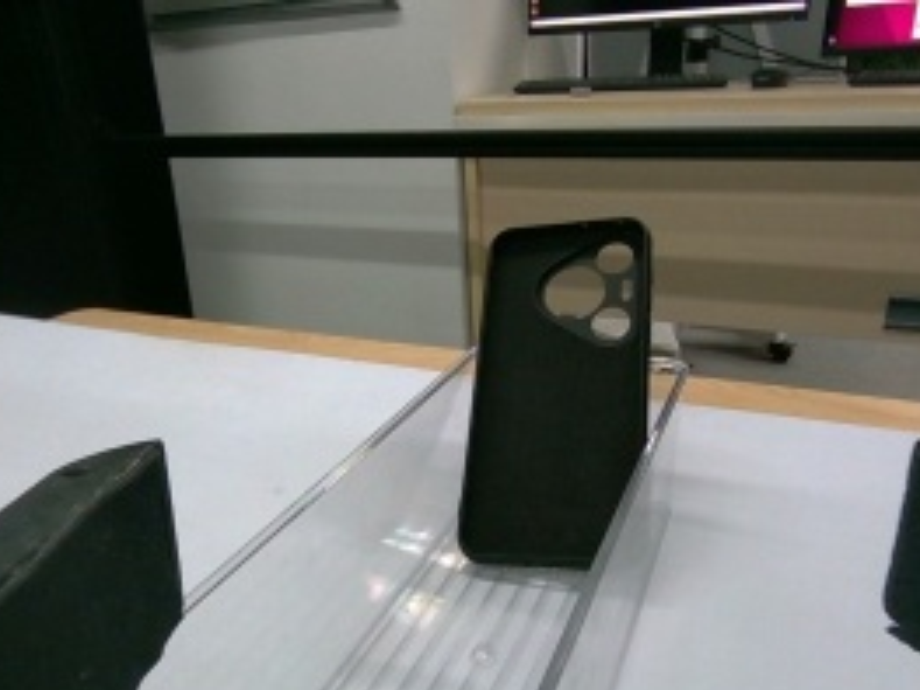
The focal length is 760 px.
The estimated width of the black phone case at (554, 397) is 77 millimeters.
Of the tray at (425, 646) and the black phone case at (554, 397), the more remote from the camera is the black phone case.
